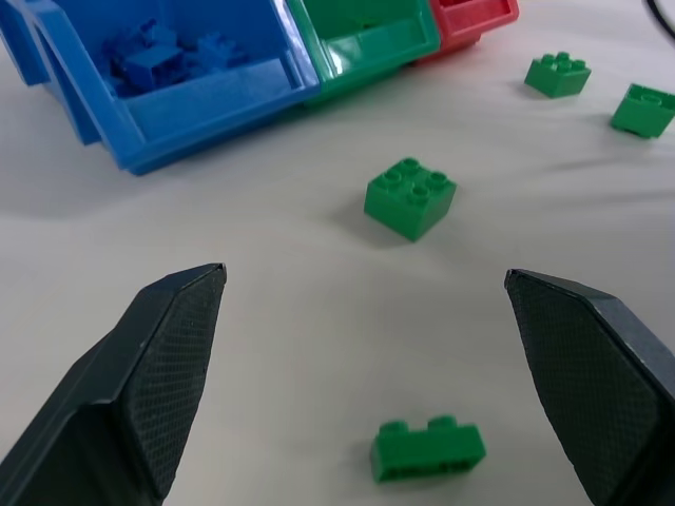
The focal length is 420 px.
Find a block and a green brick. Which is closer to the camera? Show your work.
Block: at (408, 197), depth ~ 19.5 cm
Green brick: at (645, 113), depth ~ 27.9 cm
Comparison: 19.5 < 27.9
Closer: block
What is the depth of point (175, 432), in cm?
7.1
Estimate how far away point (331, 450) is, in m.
0.126
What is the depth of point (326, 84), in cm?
25.3
